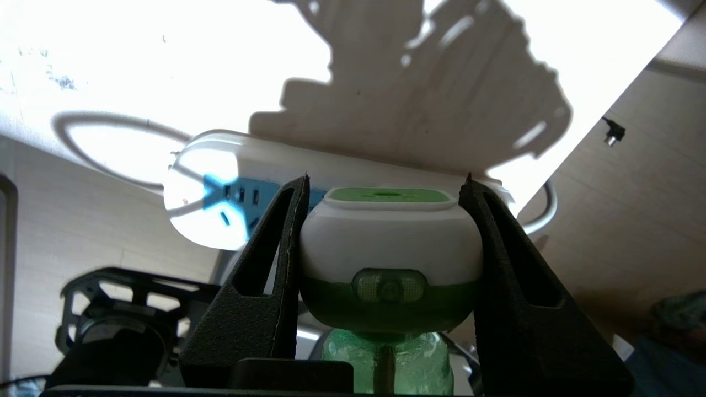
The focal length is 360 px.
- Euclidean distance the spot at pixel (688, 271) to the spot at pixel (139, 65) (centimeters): 169.6
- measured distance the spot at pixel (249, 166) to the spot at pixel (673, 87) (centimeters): 117.4
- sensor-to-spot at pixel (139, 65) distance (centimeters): 16.3
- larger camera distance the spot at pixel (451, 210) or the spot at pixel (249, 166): spot at pixel (249, 166)
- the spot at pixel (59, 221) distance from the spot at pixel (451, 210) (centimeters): 134.3
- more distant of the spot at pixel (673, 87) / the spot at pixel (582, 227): spot at pixel (582, 227)
